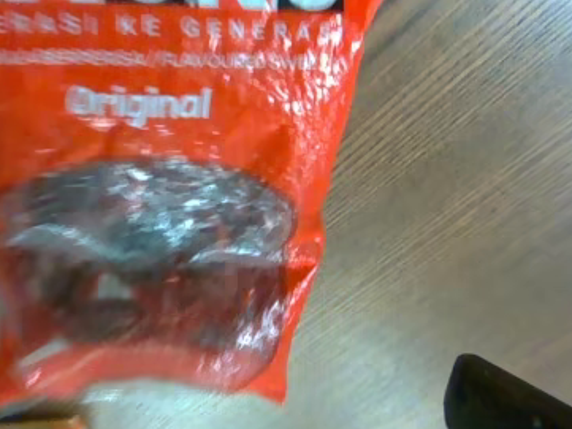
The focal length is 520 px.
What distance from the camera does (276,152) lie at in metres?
0.123

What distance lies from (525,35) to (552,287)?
110 mm

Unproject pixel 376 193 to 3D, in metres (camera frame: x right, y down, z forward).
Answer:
(0.029, -0.007, 0.177)

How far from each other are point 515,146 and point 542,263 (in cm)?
5.8

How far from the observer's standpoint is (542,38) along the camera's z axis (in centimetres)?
15.6

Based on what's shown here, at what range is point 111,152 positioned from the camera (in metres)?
0.112

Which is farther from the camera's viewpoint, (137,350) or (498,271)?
(498,271)

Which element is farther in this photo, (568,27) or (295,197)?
(568,27)

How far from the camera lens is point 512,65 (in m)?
0.159

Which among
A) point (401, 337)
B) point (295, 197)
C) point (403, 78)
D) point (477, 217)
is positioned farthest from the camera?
point (401, 337)

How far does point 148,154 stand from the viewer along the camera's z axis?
114 millimetres

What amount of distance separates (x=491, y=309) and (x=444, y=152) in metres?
0.083

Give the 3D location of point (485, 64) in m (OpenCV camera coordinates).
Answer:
(0.056, -0.043, 0.157)

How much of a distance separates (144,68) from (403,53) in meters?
0.078

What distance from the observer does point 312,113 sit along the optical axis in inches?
4.82

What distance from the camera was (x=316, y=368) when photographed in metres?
0.228

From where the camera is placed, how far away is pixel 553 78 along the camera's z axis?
164mm

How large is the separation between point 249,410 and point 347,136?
0.463ft

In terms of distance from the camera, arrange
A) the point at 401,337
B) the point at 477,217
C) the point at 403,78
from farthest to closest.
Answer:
the point at 401,337
the point at 477,217
the point at 403,78

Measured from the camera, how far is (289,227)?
0.443 feet

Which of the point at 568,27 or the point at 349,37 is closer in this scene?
the point at 349,37

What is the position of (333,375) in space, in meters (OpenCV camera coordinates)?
(0.019, 0.070, 0.233)
